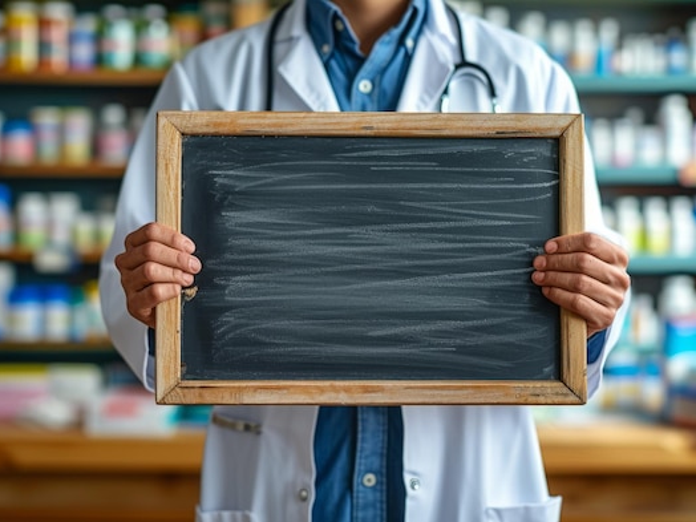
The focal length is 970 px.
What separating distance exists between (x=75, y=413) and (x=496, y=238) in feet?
9.07

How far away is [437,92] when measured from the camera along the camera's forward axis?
178 centimetres

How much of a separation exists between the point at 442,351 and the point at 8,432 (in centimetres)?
266

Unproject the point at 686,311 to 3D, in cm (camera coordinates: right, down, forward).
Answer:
(142, 21, 405)

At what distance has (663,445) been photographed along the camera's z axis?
11.0 feet

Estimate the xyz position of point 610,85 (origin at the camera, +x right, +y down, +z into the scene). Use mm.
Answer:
(1091, -729, 4010)

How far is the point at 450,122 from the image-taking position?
1.51m

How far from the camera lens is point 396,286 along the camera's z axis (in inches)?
60.5

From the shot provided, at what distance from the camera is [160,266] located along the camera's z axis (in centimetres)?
145

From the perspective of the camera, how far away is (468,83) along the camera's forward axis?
1805mm

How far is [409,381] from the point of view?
1.49 m

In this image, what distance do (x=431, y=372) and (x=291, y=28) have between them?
747 mm

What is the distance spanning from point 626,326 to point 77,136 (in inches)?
96.0

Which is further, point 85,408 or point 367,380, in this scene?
point 85,408

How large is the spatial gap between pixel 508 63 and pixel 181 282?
77cm

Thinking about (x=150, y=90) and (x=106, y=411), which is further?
(x=150, y=90)

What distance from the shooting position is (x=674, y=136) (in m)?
4.00

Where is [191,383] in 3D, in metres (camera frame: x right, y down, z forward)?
(-0.24, 0.19, 1.48)

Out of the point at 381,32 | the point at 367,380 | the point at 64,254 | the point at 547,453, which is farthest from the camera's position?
the point at 64,254

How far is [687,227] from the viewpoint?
13.2ft

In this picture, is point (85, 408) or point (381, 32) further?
point (85, 408)

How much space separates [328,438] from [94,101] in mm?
3204

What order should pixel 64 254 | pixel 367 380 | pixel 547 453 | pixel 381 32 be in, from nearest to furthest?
pixel 367 380, pixel 381 32, pixel 547 453, pixel 64 254
